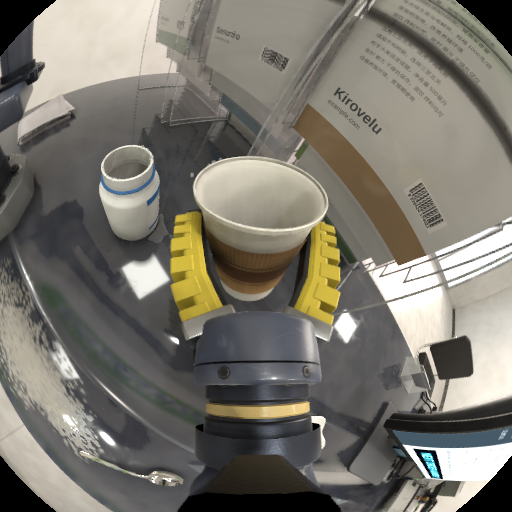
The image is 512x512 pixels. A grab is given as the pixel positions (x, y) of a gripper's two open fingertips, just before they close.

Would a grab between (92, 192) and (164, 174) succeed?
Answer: Yes

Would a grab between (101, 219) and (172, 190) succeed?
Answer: No

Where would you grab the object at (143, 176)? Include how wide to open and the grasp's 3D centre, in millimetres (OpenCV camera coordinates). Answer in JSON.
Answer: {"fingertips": [[90, 190], [166, 174]], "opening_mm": 90, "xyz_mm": [-138, -81, 170]}

